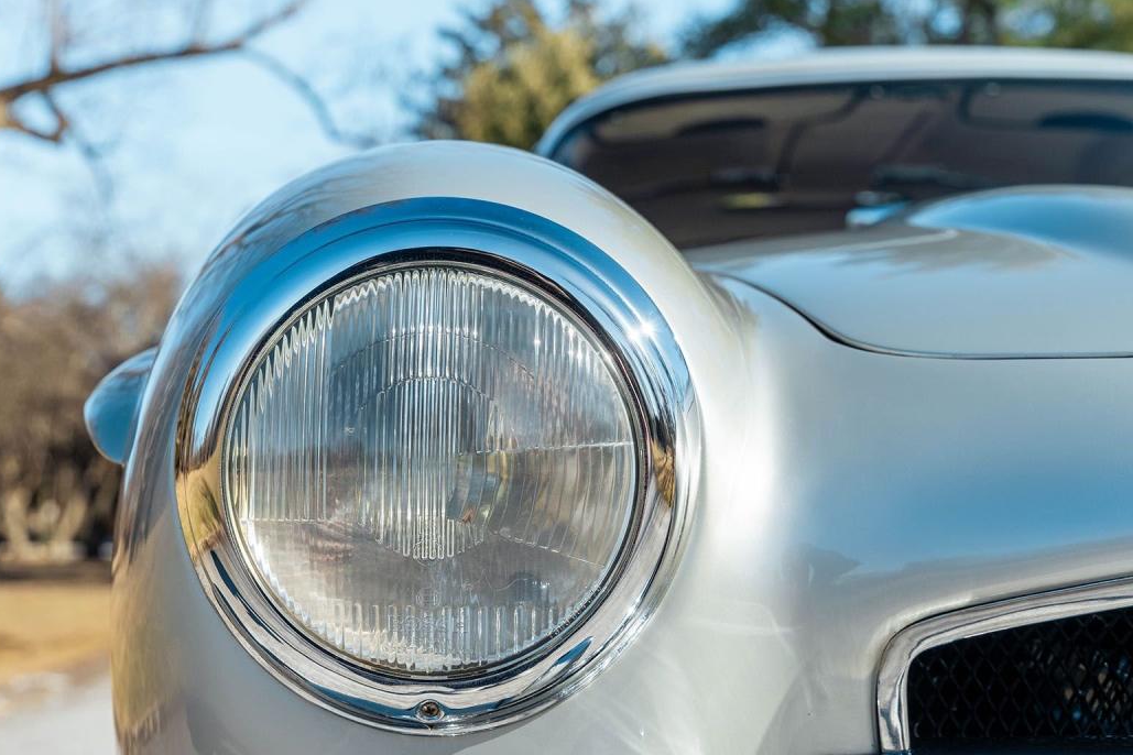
The depth of point (231,429) is seventy-four centimetres.
The image puts the fluted headlight lens at (433,468) at a depth of seventy-three centimetres.
The scene depth at point (1099,488) is seventy-four centimetres.
The straight-line distance between the fluted headlight lens at (433,468) and the chrome headlight bezel at (488,254) is nine centimetres.
The image puts point (514,643) at a depth of seventy-two centimetres.
The image puts the chrome headlight bezel at (488,254) at a depth of seventy-four centimetres.
